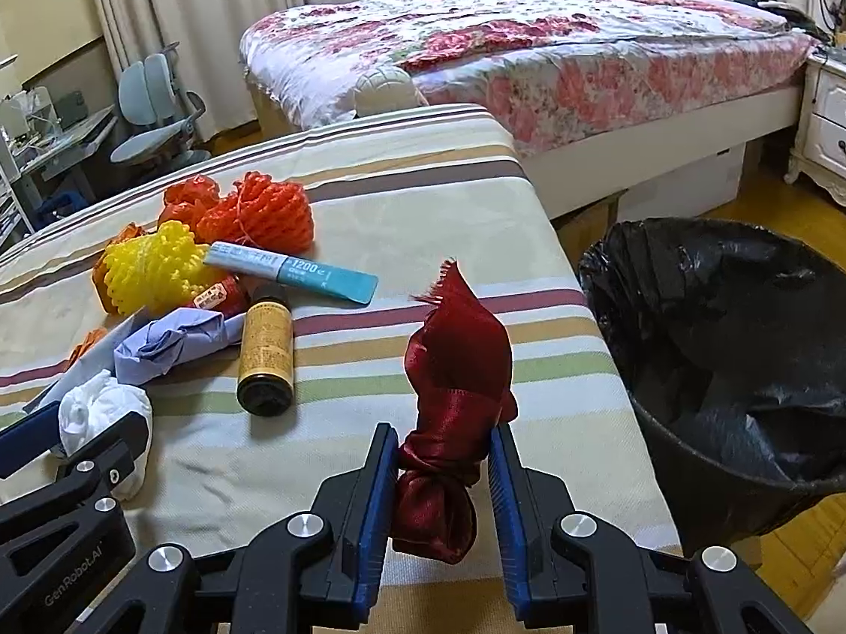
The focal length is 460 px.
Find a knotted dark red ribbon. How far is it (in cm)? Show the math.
Location: (453, 387)
Edges: (417, 409), (515, 417)
Size in the image = sqrt((515 - 417)^2 + (417 - 409)^2) = 98 px
Physical size: about 2.7 cm
Distance from the camera = focal length * physical size / size in the image = 460 * 2.7 / 98 = 12.7 cm
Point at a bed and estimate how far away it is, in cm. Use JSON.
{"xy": [516, 43], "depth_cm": 71.2}
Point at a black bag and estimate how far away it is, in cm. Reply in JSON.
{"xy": [742, 350], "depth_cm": 35.4}
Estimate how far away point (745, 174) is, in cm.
140.1
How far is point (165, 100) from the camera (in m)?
1.925
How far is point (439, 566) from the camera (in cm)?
13.1
